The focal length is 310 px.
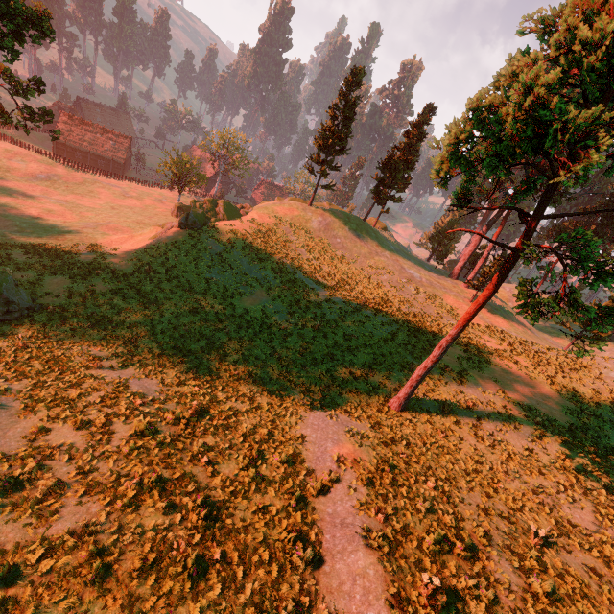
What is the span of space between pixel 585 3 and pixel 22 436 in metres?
22.1

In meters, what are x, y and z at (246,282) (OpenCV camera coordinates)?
(-5.35, -2.15, 26.98)

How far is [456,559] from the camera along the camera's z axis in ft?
30.7

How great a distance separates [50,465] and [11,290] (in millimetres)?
15634

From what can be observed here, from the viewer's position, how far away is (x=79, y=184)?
51.7 metres

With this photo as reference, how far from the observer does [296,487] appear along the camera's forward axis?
10953 millimetres

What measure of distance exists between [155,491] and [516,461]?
1612 centimetres

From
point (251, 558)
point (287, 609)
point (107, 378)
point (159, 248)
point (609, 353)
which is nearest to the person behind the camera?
point (287, 609)

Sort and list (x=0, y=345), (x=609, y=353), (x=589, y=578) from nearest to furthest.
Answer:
1. (x=589, y=578)
2. (x=0, y=345)
3. (x=609, y=353)

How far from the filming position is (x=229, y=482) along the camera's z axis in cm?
1048

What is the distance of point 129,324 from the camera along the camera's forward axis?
2077 cm

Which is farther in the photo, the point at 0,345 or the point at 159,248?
the point at 159,248

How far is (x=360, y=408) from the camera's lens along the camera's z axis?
17.0 metres

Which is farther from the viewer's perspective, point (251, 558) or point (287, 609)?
point (251, 558)

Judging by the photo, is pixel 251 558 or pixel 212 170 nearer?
pixel 251 558

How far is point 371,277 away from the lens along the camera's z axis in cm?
3653

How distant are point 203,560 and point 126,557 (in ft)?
5.95

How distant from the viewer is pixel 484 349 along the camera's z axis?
2670cm

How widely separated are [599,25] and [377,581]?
49.9 feet

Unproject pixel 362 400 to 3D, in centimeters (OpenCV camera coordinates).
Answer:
(317, 537, 1764)

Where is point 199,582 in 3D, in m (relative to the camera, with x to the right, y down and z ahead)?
(-2.56, 6.54, 7.28)

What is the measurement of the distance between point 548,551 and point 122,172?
273 ft

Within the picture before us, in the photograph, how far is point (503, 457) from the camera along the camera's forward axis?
1522 cm
